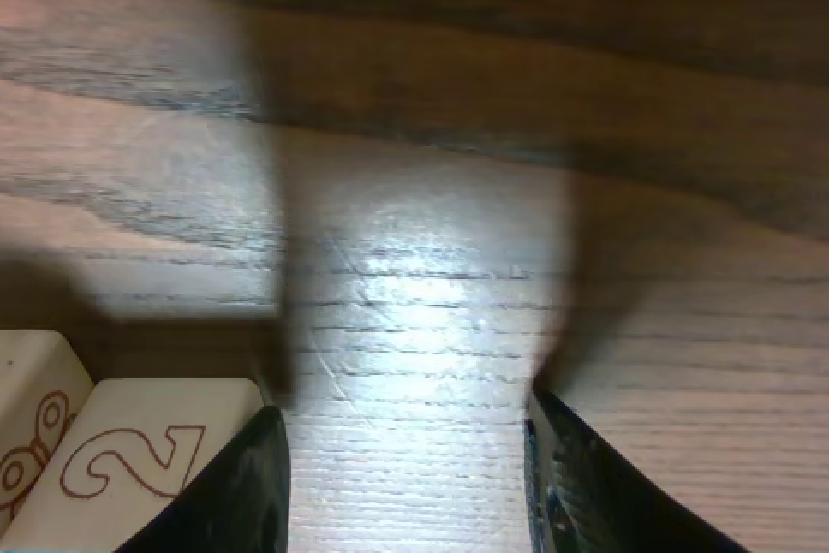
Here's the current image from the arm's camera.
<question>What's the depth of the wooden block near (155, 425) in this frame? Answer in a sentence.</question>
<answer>By my estimate, the wooden block near (155, 425) is 3.5 inches from the camera.</answer>
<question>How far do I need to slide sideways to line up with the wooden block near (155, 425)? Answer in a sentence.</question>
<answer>I need to move sideways to line up with the wooden block near (155, 425), and the move is 1.5 inches to the left.</answer>
